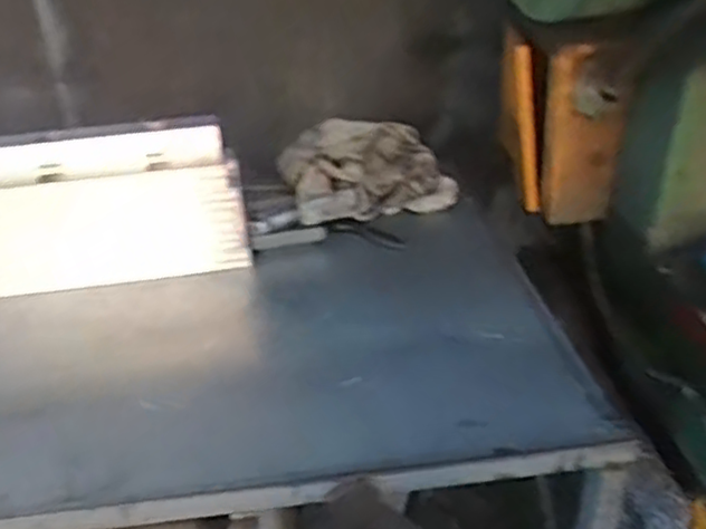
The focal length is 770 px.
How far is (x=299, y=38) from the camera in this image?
178.9cm

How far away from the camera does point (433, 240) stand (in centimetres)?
103.5

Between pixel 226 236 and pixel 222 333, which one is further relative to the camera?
pixel 226 236

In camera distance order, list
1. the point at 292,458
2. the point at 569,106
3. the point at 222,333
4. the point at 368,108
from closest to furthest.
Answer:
the point at 292,458, the point at 222,333, the point at 569,106, the point at 368,108

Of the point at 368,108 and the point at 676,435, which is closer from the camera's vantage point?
the point at 676,435

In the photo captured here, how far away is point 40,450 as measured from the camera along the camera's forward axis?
756 mm

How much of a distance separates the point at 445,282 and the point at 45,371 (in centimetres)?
47.8

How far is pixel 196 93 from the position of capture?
1.848 metres

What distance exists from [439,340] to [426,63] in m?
1.030

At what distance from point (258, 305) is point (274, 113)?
3.348ft

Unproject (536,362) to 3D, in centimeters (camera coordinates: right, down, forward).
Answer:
(19.5, 10.4, 83.2)

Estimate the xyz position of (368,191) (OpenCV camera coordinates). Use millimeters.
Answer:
(22, -107, 1133)

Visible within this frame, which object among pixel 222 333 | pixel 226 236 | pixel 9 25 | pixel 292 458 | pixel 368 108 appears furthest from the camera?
pixel 368 108

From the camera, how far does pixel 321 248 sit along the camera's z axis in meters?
1.078

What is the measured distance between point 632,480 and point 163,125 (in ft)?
2.624

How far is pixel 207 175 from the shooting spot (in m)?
0.975

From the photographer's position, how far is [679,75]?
3.223 ft

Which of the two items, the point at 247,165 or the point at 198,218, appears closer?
the point at 198,218

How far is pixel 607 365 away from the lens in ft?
4.024

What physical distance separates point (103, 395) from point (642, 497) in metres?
0.710

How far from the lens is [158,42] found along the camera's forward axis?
175.6cm

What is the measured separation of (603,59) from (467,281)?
37.1 centimetres

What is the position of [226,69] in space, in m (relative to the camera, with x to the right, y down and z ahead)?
(-0.302, -0.463, 1.831)
